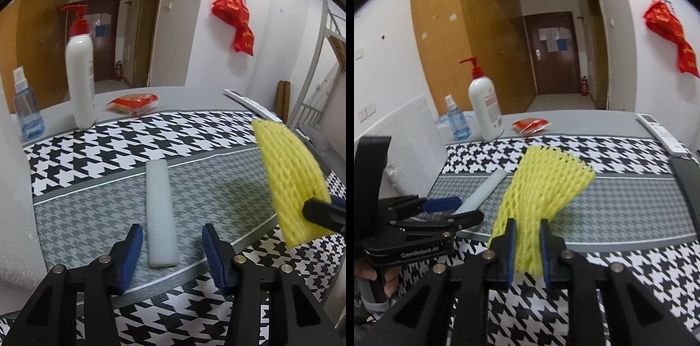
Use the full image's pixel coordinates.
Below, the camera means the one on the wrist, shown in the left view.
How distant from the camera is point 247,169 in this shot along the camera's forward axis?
20.4 cm

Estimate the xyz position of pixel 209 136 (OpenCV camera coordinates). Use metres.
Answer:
(0.057, -0.058, 0.246)

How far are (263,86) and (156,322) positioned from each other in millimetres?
2109

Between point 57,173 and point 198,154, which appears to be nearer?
point 57,173

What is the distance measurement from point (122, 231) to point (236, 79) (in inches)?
65.54

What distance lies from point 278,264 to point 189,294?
0.301 feet

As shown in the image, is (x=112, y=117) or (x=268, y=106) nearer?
(x=112, y=117)

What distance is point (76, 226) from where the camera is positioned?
120 millimetres

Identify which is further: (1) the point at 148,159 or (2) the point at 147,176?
(1) the point at 148,159

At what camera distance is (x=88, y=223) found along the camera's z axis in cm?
12.4

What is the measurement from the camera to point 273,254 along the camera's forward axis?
4.78 inches

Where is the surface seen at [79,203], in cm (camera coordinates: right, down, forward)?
(-9.0, 2.8, 13.6)

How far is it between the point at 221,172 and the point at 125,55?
345.5cm

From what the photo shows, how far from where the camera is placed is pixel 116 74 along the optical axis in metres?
2.857

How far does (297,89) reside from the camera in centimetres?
153.1

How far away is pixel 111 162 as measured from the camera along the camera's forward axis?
179mm

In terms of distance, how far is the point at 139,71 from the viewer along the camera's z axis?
2235 mm

